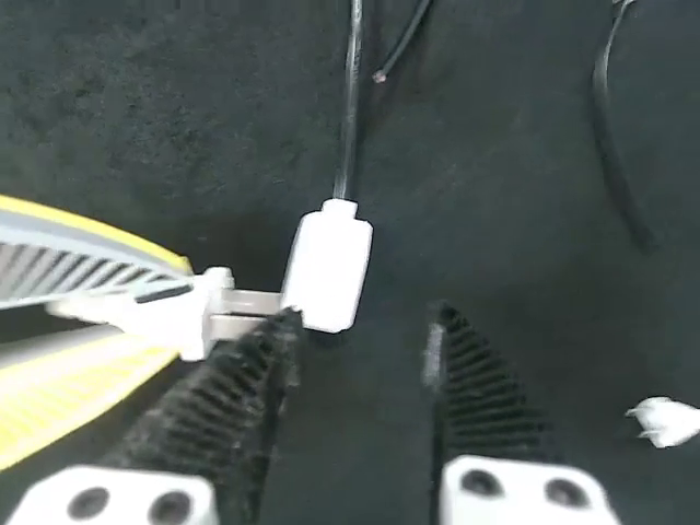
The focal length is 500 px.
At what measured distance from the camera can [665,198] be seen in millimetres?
251

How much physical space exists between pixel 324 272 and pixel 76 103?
0.129 m

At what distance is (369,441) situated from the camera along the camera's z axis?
0.251m

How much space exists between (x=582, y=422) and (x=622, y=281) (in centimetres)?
7.8

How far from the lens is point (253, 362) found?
0.103 metres

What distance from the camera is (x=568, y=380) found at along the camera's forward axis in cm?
26.0

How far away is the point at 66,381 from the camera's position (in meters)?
0.118

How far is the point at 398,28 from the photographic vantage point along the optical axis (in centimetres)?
22.5

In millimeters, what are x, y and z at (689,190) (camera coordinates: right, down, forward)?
(175, -33, 252)

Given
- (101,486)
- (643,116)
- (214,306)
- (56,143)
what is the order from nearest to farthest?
1. (101,486)
2. (214,306)
3. (56,143)
4. (643,116)

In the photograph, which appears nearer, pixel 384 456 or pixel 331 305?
pixel 331 305

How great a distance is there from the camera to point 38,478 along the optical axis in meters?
0.232

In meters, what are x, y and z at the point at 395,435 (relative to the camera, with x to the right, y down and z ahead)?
(0.026, 0.092, 0.253)

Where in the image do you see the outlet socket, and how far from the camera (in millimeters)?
[329,272], 217 millimeters

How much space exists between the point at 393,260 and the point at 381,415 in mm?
79

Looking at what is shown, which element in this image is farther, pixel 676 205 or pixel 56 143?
pixel 676 205

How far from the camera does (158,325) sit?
0.123m

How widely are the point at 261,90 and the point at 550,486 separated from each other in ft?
0.637
